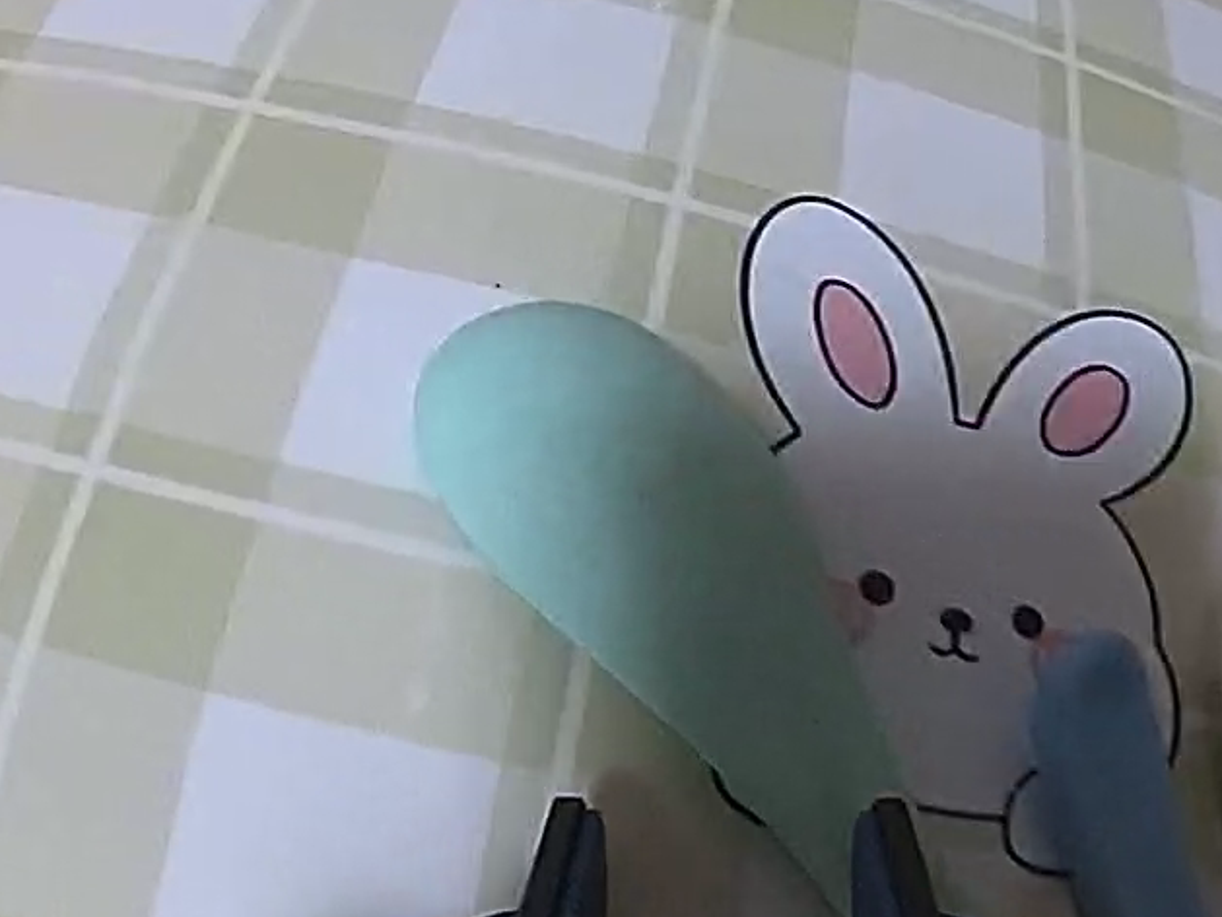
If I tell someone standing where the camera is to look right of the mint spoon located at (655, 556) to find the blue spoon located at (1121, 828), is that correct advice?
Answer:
yes
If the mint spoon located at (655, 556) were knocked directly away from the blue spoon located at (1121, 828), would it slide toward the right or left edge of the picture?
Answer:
left
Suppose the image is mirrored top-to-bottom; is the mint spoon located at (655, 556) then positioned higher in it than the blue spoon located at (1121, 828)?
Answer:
no
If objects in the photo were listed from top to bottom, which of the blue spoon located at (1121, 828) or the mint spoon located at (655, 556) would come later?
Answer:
the blue spoon
